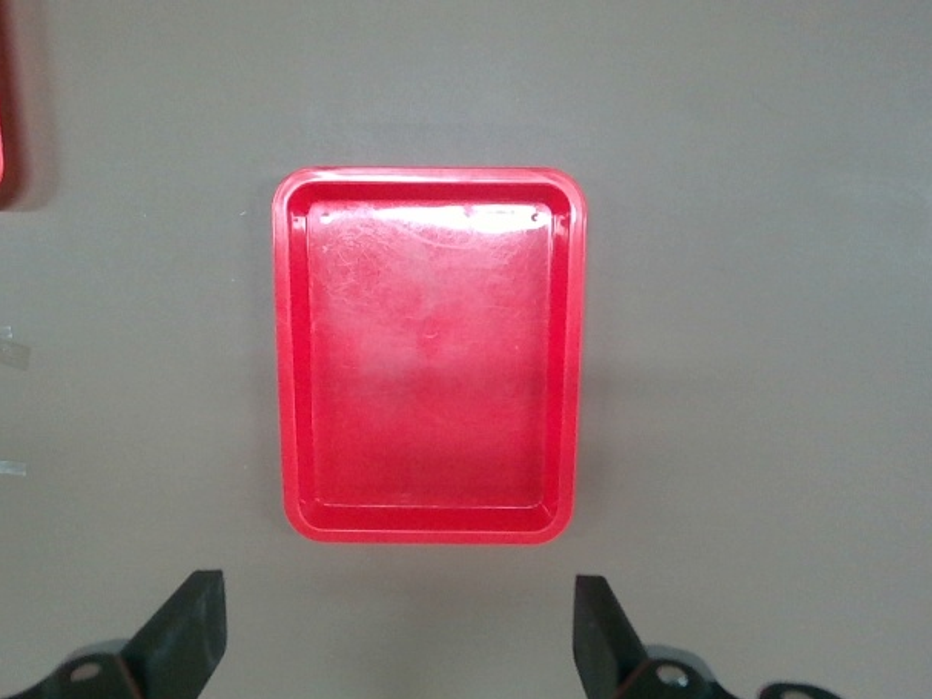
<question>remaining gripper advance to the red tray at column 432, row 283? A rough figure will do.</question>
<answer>Approximately 39 centimetres.</answer>
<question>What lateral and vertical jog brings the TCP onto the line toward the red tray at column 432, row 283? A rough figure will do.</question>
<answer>0 centimetres right / 9 centimetres up.</answer>
